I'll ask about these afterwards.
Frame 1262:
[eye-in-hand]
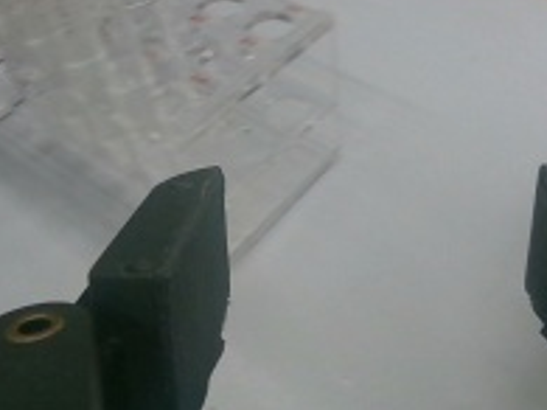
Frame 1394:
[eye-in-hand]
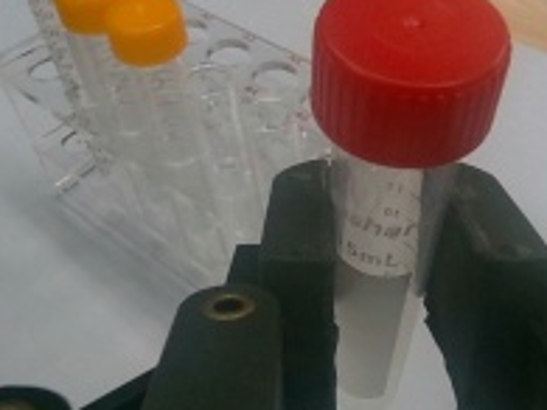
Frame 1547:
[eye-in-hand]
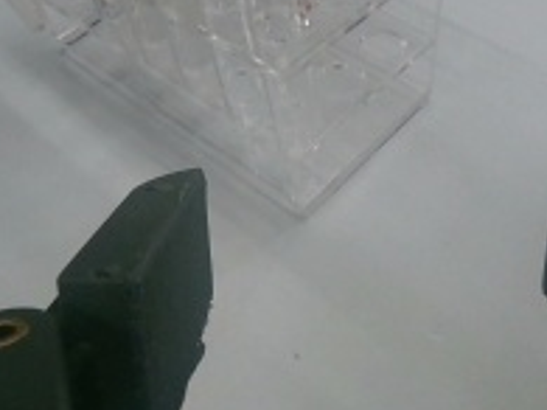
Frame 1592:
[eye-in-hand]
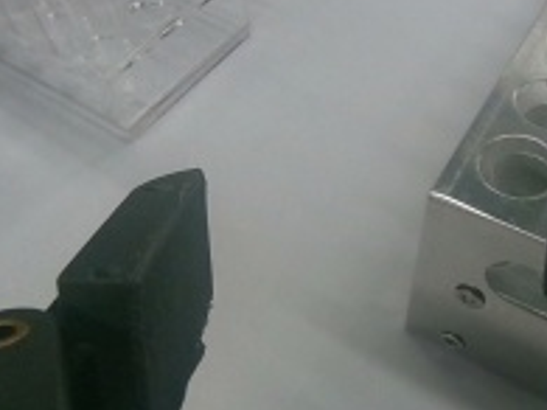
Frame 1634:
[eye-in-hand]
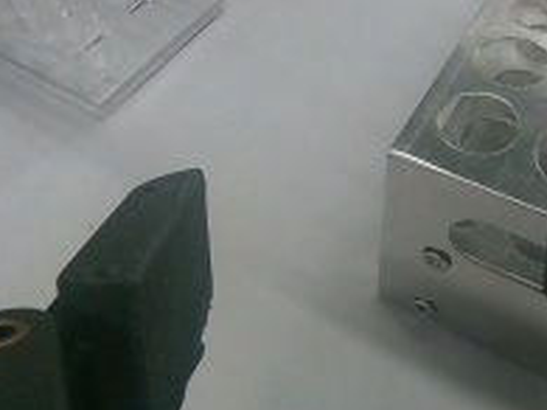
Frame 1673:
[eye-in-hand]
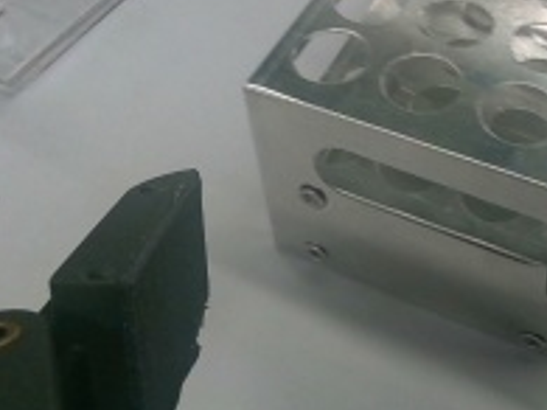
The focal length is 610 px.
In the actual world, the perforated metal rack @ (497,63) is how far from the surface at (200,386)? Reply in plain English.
Between the perforated metal rack @ (497,63) and the surface at (200,386), the distance is 0.122 m.
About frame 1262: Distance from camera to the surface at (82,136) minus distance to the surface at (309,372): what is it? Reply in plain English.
Along the depth axis, the surface at (82,136) lies beyond the surface at (309,372) by 0.044 m.
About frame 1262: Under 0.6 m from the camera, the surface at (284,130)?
yes
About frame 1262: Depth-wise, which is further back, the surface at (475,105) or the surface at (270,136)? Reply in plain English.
Between the surface at (270,136) and the surface at (475,105), the one that lies farther from the camera is the surface at (475,105).
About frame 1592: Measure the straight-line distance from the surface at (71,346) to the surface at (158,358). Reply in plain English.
The 3D distance between the surface at (71,346) and the surface at (158,358) comes to 0.010 m.
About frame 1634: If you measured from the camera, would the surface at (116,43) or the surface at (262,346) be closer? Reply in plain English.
When the surface at (116,43) and the surface at (262,346) are compared by distance to the camera, the closer is the surface at (262,346).
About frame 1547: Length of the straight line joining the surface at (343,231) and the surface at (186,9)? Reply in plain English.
As the crow flies, the surface at (343,231) to the surface at (186,9) is 0.091 m.
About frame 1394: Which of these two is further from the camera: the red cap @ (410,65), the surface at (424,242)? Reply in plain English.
Measured from the camera, the farther of the red cap @ (410,65) and the surface at (424,242) is the surface at (424,242).
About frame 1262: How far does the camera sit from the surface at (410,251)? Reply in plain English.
The distance from the camera to the surface at (410,251) comes out to 0.236 m.
